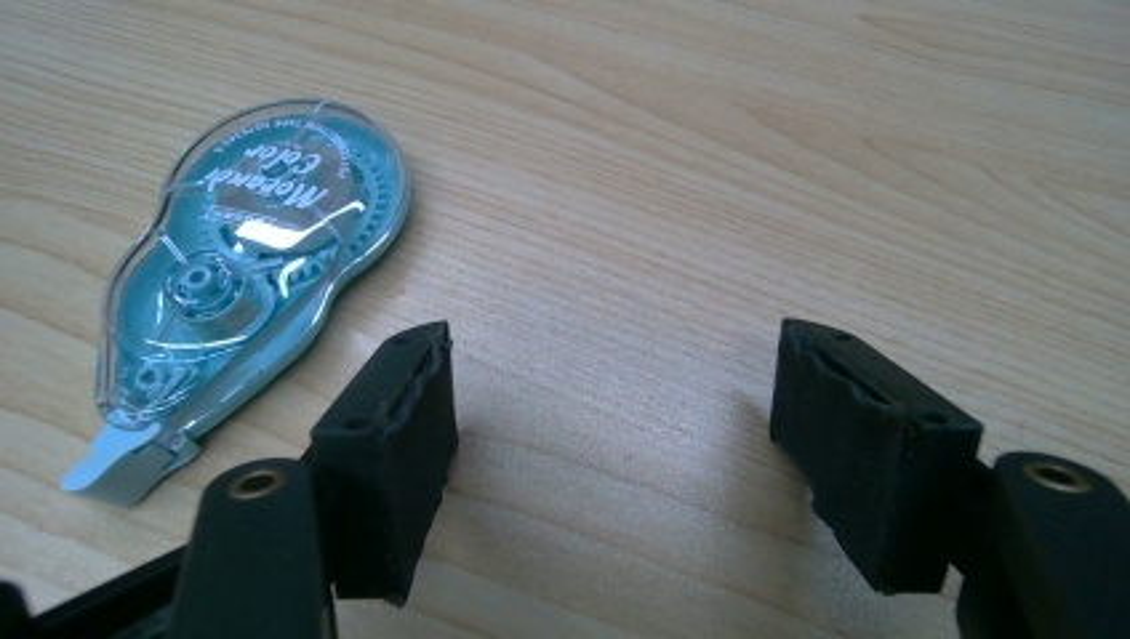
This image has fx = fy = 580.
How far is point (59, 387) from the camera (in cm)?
11.5
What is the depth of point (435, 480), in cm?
8.0
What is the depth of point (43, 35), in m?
0.174
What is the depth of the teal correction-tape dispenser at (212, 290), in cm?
11.8
